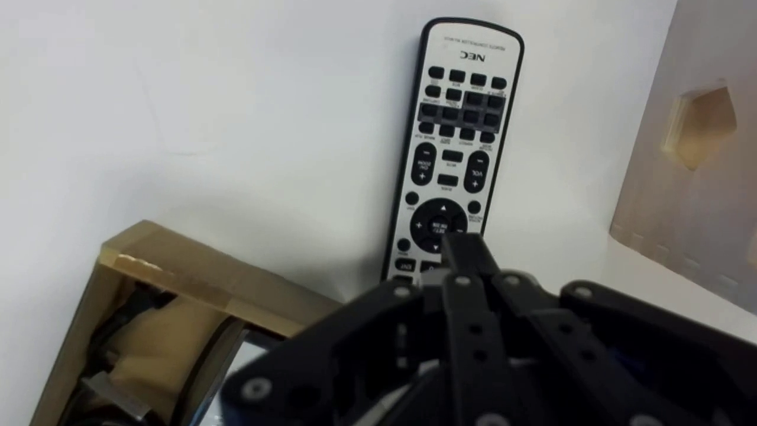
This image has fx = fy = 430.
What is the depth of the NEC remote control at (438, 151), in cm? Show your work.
Physical size: about 4.9 cm
Edge pixels: (403, 145), (498, 161)
Size in pixels = sqrt((498 - 403)^2 + (161 - 145)^2) = 96 px
Depth = focal length * physical size / size in pixels = 430 * 4.9 / 96 = 21.9 cm
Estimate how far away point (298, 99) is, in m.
0.22
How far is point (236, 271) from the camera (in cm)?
22.0
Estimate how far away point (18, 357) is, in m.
0.24
